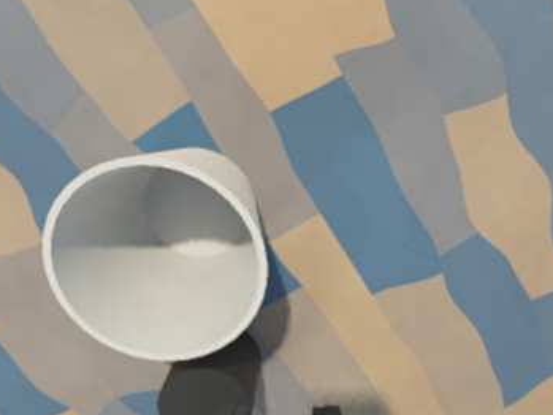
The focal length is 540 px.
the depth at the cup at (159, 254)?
29.3 centimetres

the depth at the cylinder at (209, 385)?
27.6 centimetres

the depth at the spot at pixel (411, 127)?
27.8 centimetres

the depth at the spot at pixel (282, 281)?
30.9 centimetres

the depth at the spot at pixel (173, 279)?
28.1 centimetres

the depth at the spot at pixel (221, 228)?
29.8 centimetres

